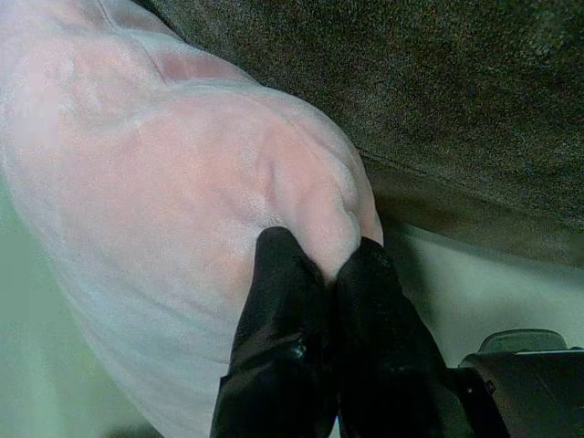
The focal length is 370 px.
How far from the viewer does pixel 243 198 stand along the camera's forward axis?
3.83 inches

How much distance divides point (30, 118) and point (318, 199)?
4.66 inches

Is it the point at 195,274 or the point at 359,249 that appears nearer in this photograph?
the point at 359,249

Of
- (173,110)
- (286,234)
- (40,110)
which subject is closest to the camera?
(286,234)

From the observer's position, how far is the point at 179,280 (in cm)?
10.8

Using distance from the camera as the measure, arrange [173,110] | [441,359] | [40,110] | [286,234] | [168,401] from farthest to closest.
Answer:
[168,401] → [40,110] → [173,110] → [286,234] → [441,359]

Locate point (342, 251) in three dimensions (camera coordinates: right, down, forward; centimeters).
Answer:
(1.1, 0.7, 7.8)

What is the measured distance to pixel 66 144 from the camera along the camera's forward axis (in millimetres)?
125

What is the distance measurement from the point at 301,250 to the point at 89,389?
46.7cm

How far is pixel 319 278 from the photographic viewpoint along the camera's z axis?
7.4 centimetres

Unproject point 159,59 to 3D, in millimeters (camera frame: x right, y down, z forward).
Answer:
(-50, -59, 139)

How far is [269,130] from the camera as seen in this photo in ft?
0.32

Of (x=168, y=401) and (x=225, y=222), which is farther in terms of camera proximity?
(x=168, y=401)

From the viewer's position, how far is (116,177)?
113 millimetres

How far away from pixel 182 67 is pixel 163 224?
70 millimetres

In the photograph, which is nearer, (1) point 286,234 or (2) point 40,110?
(1) point 286,234

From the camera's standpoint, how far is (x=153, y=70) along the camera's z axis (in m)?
0.14

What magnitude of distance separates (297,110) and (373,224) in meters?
0.04

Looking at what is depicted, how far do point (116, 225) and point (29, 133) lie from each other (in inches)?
2.24

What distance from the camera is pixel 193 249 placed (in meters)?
0.10

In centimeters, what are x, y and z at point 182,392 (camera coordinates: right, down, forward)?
(-5.5, 8.7, 18.5)

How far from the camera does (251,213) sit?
0.10m

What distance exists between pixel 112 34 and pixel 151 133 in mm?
70
